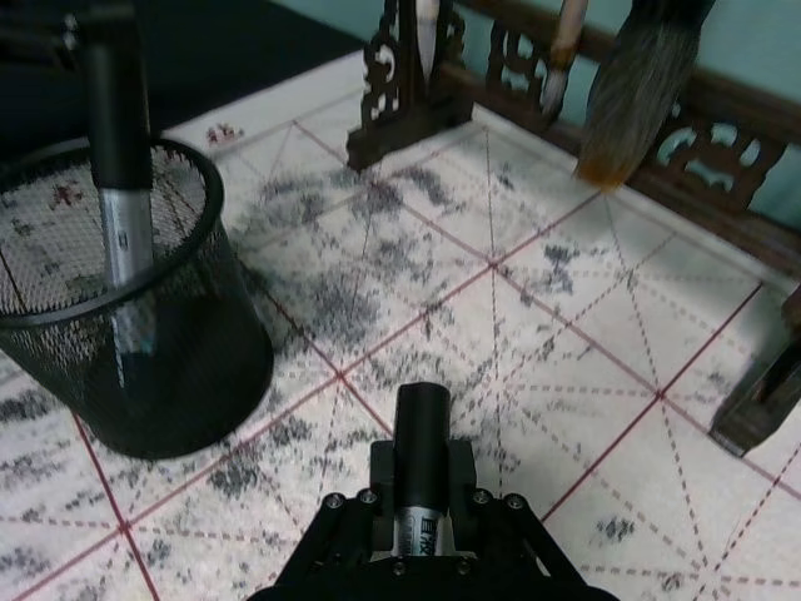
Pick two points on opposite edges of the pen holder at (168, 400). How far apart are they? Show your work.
Real size ≈ 12.5 cm
Edge pixels: (74, 143), (169, 456)
Apparent size = √((169 − 74)² + (456 − 143)²) = 327 px
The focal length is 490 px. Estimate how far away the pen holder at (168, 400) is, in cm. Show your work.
Depth = focal length × real size / apparent size = 490 × 12.5 / 327 = 18.7 cm
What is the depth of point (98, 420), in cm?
17.6
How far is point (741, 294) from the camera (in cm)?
25.0
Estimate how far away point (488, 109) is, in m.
0.28
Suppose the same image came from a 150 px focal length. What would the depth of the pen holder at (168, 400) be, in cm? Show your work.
Depth = focal length × real size / apparent size = 150 × 12.5 / 327 = 5.7 cm
